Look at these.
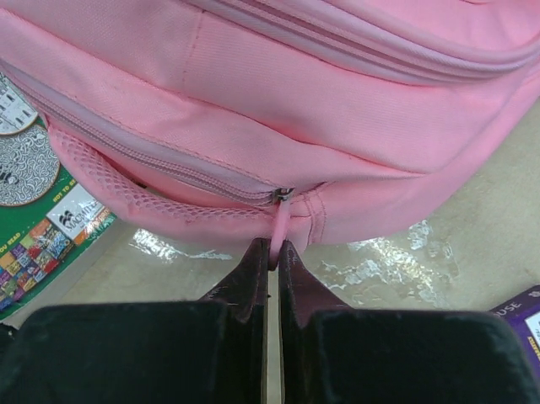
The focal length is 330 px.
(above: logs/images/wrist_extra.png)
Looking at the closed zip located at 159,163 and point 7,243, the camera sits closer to the closed zip located at 159,163.
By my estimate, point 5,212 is 19.7 centimeters from the camera.
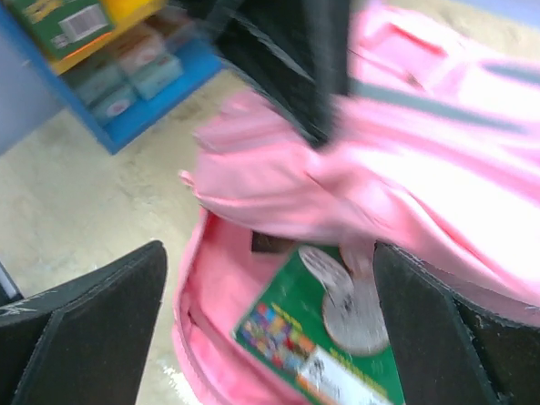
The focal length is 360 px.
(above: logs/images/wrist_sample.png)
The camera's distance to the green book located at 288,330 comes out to 26.4 centimeters.
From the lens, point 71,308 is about 7.8 centimeters away.
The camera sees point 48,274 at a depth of 41.4 centimeters.
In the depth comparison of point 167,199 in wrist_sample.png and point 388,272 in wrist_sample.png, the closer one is point 388,272 in wrist_sample.png.
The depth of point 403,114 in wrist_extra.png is 12.3 centimeters.
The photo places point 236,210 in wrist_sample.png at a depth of 23.2 centimeters.
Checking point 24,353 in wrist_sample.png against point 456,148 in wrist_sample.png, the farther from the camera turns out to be point 456,148 in wrist_sample.png.
